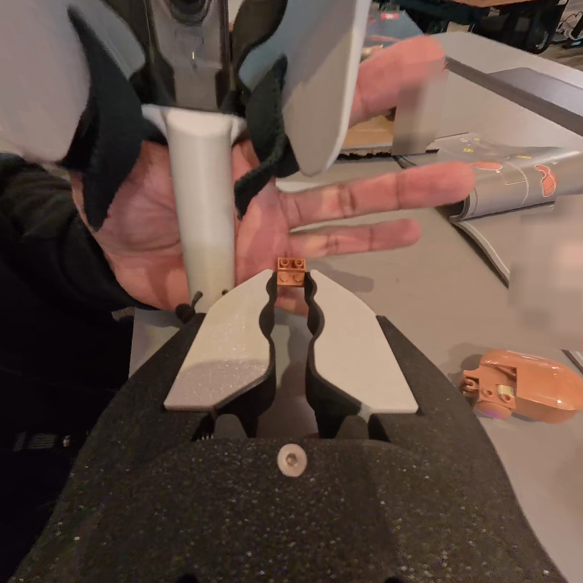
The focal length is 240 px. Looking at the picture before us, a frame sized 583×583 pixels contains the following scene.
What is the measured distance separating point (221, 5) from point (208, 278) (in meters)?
0.10

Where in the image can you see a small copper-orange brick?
[291,264]

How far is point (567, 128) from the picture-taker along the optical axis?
1.099 feet

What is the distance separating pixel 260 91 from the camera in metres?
0.09

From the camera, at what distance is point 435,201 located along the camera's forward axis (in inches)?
4.41

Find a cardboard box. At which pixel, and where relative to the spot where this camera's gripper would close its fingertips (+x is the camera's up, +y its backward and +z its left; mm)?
(369,135), offset (210, -202, -110)

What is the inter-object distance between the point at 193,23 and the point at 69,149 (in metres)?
0.07

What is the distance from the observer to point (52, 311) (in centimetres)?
17.5

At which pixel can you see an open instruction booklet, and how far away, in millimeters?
(504, 186), 222 millimeters

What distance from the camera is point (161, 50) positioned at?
8.8 cm

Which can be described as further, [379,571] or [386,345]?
[386,345]

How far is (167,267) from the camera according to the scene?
5.95 inches

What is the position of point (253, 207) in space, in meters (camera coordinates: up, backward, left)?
(0.045, -0.131, 0.021)

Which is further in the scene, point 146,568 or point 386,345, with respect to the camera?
point 386,345

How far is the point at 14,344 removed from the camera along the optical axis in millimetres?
140

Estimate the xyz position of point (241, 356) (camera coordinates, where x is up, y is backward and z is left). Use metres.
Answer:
(-0.020, -0.077, 0.016)

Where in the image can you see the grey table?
[394,315]

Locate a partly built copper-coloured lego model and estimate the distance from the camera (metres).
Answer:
[517,385], 0.138 metres

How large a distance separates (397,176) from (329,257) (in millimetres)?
116

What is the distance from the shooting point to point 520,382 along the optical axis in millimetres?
138

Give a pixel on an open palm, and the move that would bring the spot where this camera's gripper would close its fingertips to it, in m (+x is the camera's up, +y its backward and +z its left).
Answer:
(142,220), offset (0.023, 0.030, 0.069)

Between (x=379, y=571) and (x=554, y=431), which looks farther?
(x=554, y=431)

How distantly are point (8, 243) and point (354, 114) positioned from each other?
9.44 inches
